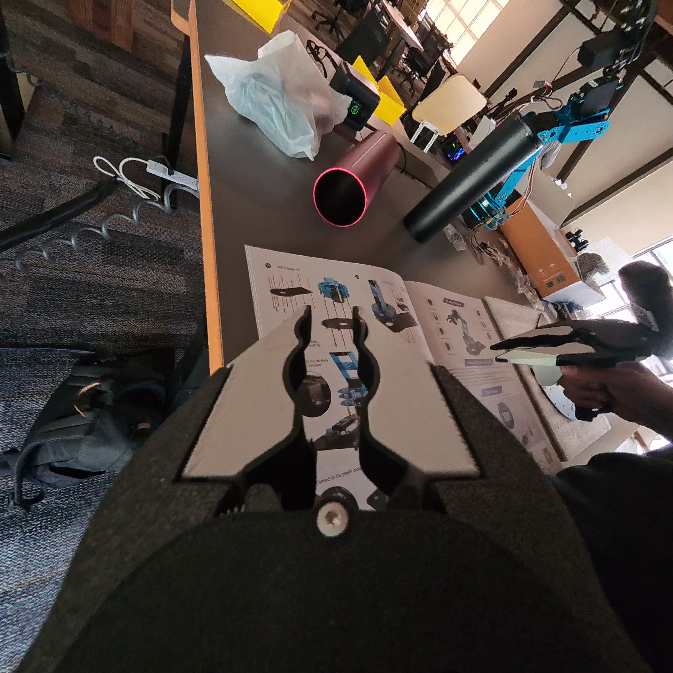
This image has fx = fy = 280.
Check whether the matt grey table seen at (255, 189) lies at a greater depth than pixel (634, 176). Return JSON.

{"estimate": false}

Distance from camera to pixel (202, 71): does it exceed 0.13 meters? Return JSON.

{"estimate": true}

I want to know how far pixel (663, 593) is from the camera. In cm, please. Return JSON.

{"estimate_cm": 21.1}

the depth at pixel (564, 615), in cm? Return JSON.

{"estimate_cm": 4.1}

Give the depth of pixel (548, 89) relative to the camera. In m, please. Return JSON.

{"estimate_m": 0.440}

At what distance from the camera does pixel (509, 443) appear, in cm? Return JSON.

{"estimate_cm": 7.0}

